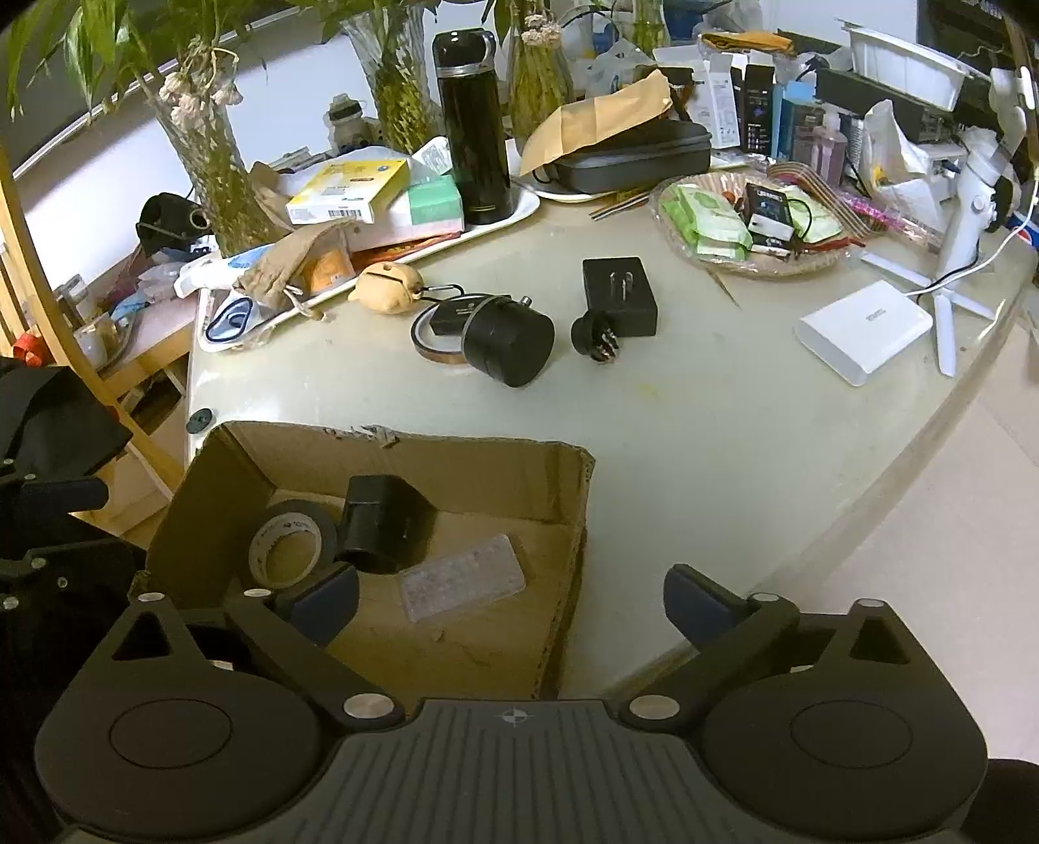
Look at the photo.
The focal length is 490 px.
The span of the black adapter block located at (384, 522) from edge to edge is 5.5 cm.
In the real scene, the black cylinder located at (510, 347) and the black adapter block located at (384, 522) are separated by 14.7 cm, point to point.
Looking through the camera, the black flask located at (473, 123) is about 43.8 cm away.
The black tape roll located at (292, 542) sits 29.0 cm from the camera.
